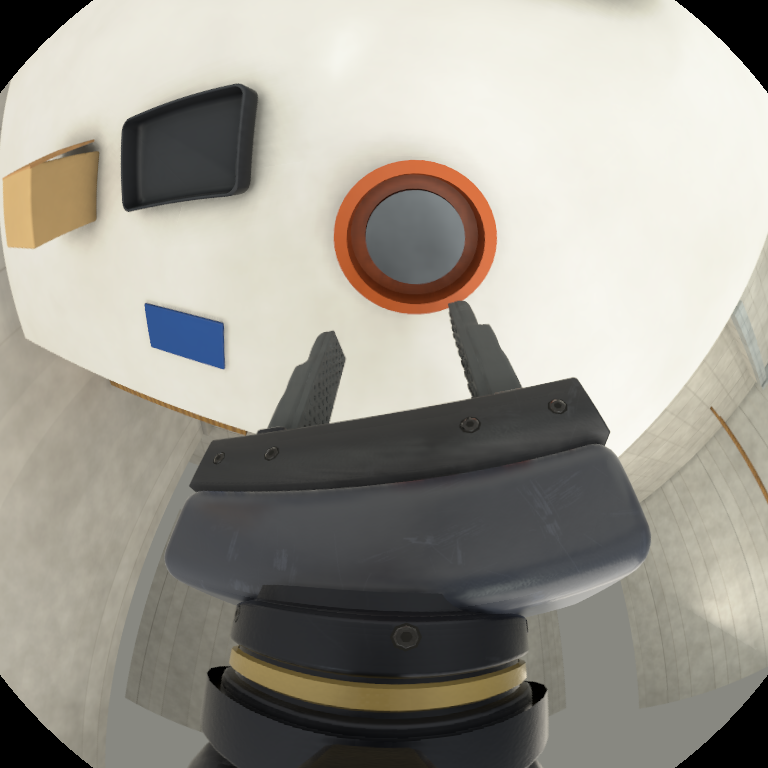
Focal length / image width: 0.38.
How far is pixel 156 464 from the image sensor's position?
1.075m

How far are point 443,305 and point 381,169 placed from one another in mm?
91

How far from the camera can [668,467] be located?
1.921 metres

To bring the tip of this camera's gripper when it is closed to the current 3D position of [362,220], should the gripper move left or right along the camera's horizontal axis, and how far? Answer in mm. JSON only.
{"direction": "left", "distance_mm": 18}

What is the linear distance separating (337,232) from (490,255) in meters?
0.091

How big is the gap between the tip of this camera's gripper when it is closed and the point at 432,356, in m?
0.122

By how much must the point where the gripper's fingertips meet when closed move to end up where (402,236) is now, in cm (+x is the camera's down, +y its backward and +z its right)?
(-6.0, -0.4, 0.6)

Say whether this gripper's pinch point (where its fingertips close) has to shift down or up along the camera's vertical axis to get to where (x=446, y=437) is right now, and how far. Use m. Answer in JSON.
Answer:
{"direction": "down", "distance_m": 0.039}

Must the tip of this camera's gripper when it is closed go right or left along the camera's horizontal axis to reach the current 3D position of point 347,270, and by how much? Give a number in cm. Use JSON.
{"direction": "left", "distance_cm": 2.7}

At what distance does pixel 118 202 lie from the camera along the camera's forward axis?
0.525 ft

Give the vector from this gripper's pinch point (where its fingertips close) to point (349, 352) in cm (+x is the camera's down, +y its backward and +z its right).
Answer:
(-0.2, -11.7, -3.8)

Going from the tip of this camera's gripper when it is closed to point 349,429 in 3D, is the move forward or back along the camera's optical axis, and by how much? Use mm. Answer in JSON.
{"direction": "back", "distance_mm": 83}

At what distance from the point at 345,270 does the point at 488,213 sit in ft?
0.299

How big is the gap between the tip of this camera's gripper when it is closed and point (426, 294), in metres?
0.051

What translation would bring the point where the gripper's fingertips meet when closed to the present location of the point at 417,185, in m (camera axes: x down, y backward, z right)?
(-0.089, 0.011, 0.014)

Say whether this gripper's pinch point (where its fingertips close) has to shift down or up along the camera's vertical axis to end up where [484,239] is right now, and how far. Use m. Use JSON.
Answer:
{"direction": "up", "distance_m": 0.056}

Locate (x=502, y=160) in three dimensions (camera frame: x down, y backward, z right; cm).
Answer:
(-16.2, -15.5, 8.6)

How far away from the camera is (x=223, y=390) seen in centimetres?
31.0

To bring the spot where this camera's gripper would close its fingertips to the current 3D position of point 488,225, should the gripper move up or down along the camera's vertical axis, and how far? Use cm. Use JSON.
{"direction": "up", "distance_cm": 6.2}

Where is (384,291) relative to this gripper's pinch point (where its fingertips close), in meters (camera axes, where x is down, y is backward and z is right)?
(-0.032, -0.027, -0.005)
